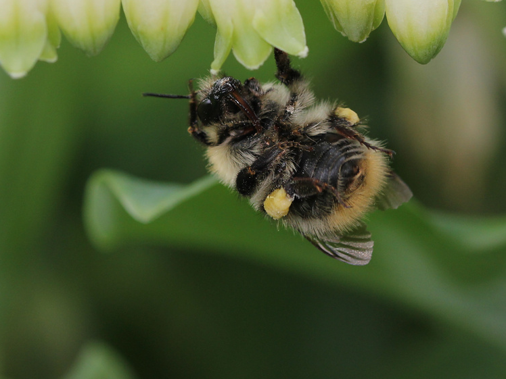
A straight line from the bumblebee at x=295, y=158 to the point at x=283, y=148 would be 0.001 m long.
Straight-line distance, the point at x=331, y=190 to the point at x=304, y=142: 0.004 m.
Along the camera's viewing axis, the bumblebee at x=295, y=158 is 0.097 m out.
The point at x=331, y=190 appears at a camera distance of 0.094 m.
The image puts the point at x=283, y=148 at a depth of 0.096 m.
